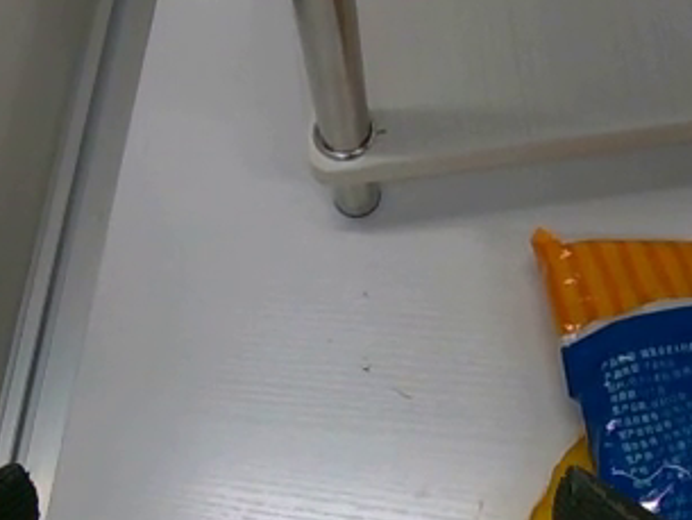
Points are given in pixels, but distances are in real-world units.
How far is pixel (134, 457) from pixel (69, 205)? -> Approximately 16 centimetres.
How far does the camera sit from the shelf leg? -> Approximately 36 centimetres.
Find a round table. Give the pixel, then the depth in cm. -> No round table in view.
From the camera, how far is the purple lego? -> Not found.
